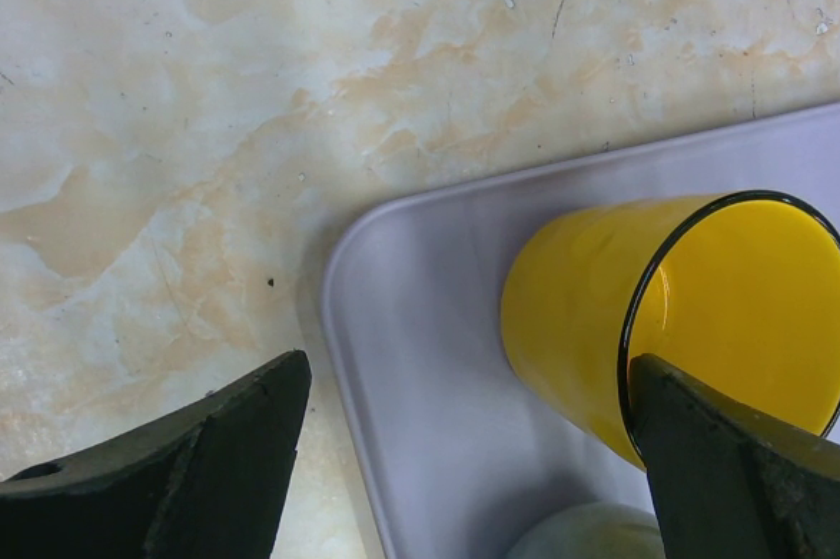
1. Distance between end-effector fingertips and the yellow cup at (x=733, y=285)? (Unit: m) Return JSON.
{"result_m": 0.110}
